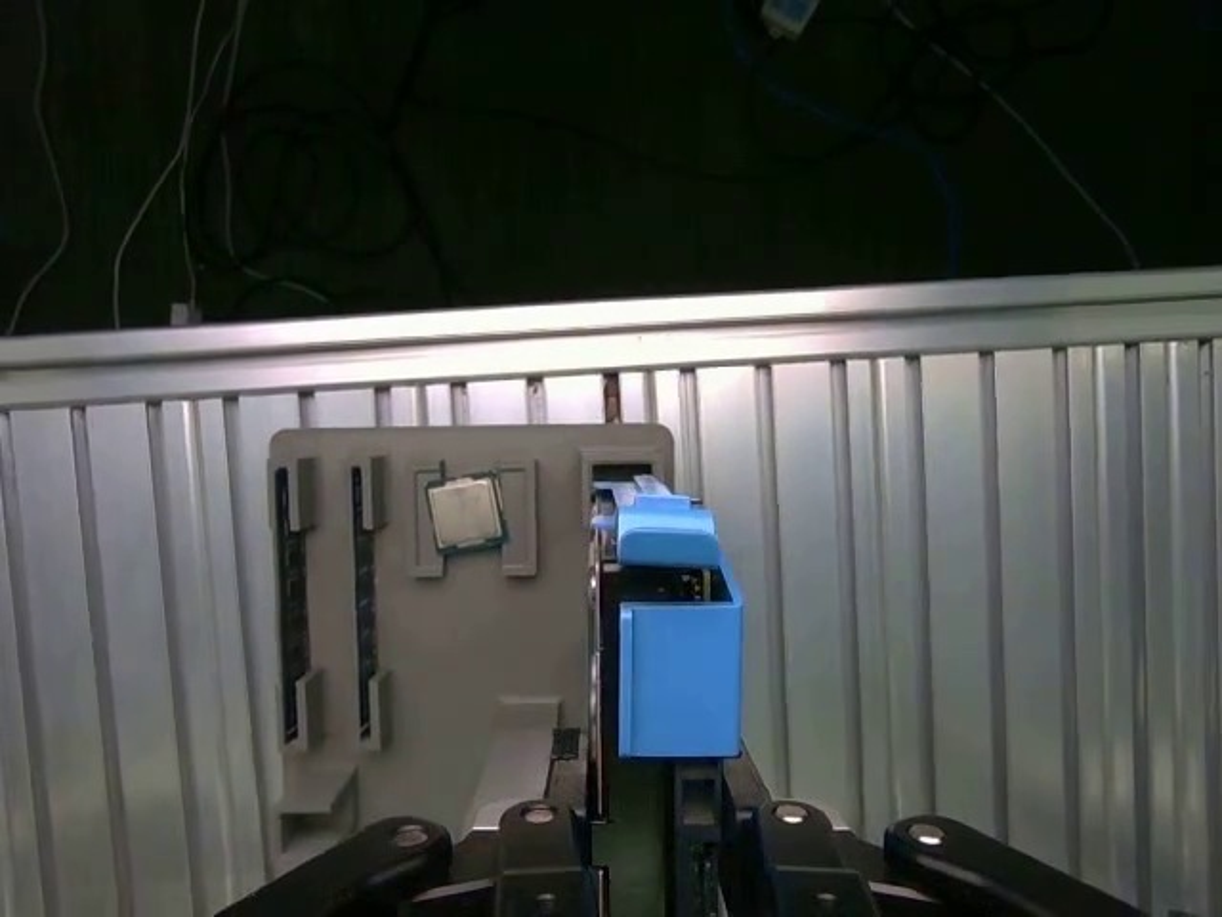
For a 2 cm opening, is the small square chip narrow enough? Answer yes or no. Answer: No
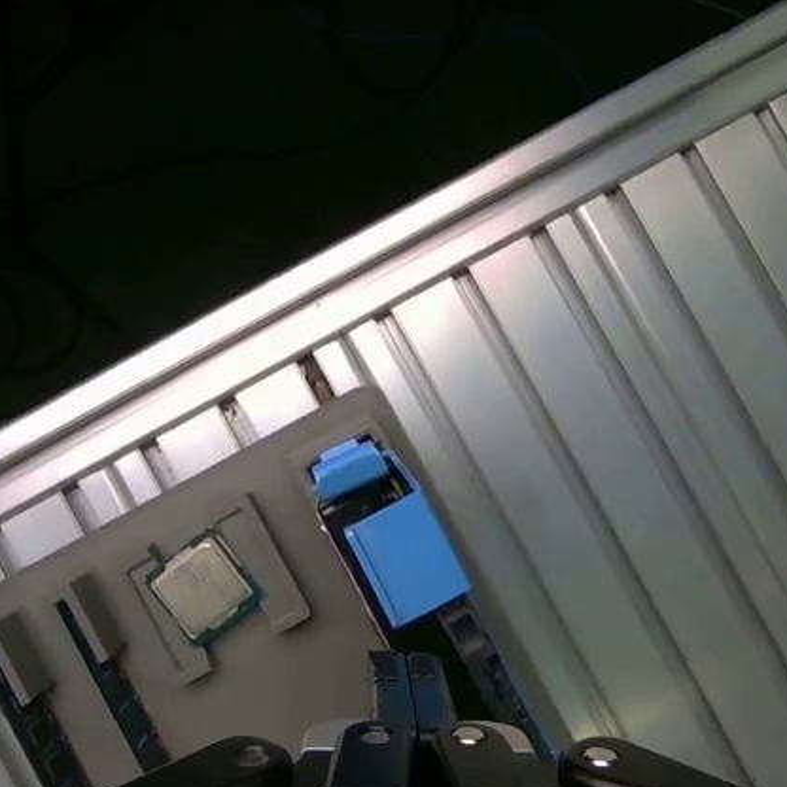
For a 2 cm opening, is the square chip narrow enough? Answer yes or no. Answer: No
